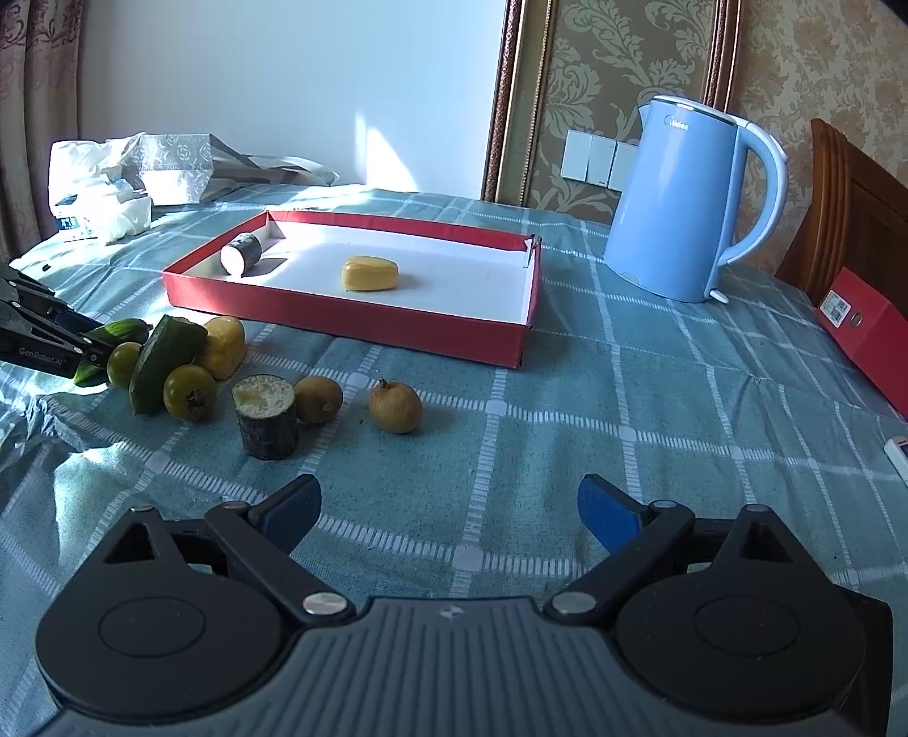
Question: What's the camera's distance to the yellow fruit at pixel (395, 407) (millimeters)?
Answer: About 227 mm.

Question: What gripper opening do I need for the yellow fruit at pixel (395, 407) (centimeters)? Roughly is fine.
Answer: It measures about 3 cm.

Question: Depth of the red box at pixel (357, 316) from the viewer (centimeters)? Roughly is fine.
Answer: It's roughly 29 cm from the lens.

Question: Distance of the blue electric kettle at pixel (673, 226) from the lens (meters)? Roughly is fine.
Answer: 0.41 m.

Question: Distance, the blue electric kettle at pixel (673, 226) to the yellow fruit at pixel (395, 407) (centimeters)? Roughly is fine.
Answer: I get 38 cm.

